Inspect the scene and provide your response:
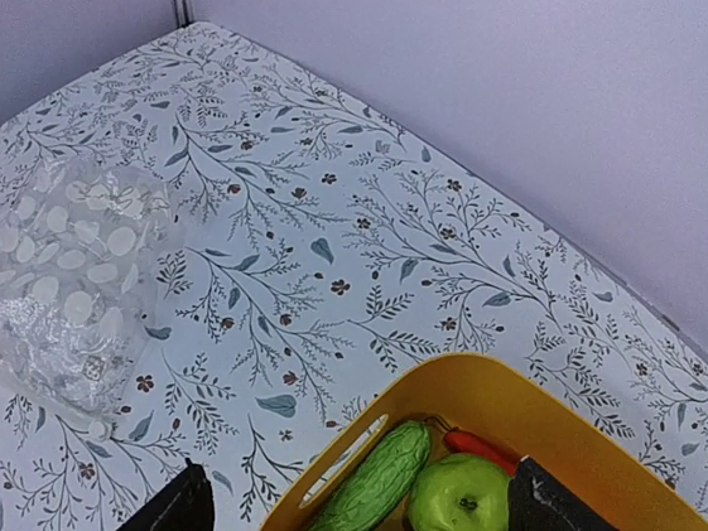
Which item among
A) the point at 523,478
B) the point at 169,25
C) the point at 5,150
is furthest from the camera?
the point at 169,25

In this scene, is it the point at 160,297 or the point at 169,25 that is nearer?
the point at 160,297

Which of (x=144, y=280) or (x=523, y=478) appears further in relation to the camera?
(x=144, y=280)

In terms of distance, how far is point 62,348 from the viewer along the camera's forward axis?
33.8 centimetres

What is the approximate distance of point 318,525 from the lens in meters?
0.258

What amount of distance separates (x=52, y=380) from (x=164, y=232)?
0.188m

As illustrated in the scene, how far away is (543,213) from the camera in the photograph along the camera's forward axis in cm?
48.2

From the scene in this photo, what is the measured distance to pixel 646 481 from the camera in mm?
213

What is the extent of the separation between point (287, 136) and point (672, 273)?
1.604 ft

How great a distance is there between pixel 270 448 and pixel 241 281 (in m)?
0.159

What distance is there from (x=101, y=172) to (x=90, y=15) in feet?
1.482

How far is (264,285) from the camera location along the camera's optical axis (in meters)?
0.400

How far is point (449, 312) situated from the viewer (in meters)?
0.398

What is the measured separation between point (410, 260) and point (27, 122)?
63.1 cm

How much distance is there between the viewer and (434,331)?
0.385 m

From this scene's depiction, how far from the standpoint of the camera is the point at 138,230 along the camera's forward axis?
1.245ft

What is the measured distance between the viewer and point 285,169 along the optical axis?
48.5cm

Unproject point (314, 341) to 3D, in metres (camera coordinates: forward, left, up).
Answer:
(0.372, 0.034, -0.066)

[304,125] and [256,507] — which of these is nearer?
[256,507]

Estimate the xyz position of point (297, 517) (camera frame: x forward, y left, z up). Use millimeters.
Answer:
(238, 36, -159)

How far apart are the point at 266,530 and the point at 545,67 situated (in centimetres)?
45.0

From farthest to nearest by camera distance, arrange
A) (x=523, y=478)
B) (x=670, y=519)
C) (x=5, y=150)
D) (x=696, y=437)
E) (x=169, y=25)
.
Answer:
(x=169, y=25) → (x=5, y=150) → (x=696, y=437) → (x=670, y=519) → (x=523, y=478)

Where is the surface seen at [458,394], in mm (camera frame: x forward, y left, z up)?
(288, -74, -91)
